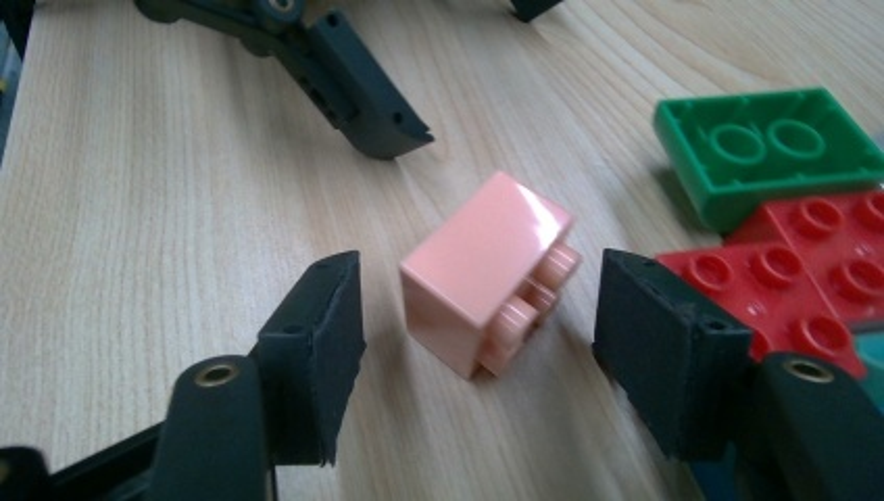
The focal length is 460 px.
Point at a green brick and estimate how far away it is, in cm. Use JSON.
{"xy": [766, 147], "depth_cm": 11.6}
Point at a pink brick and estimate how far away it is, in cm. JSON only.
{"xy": [484, 272], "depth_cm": 7.7}
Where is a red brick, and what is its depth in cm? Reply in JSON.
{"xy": [814, 259], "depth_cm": 10.0}
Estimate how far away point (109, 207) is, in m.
0.127
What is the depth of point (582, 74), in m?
0.162
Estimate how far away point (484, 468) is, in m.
0.094
